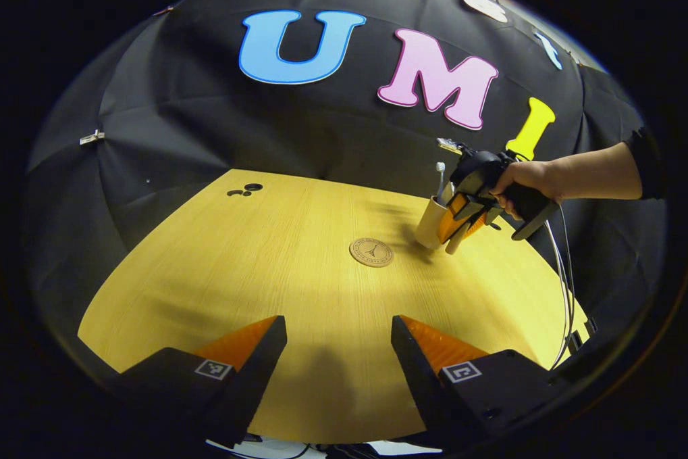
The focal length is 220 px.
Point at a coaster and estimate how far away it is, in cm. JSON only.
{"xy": [372, 251], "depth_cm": 41.2}
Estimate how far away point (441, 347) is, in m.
0.097
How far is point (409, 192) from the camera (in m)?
0.720
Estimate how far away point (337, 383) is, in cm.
18.2
